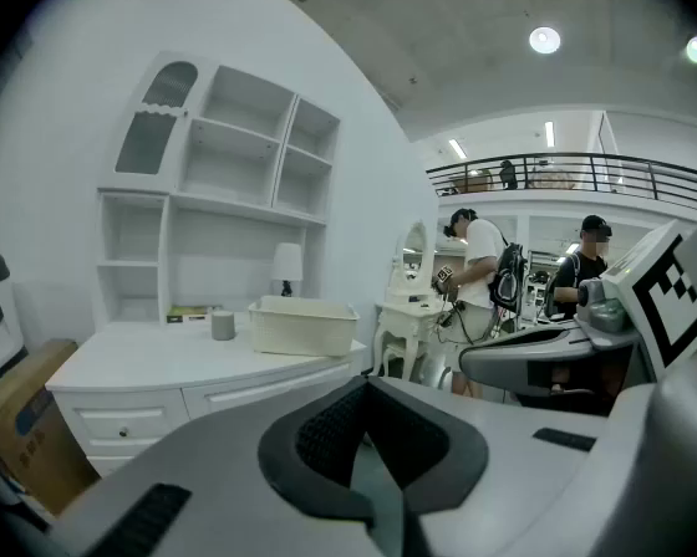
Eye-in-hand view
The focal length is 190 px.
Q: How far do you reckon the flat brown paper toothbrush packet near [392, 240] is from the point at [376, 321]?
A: Not in this picture.
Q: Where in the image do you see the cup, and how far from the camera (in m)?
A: [223, 325], 0.60 m
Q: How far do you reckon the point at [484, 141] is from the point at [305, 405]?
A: Around 6.05 m.
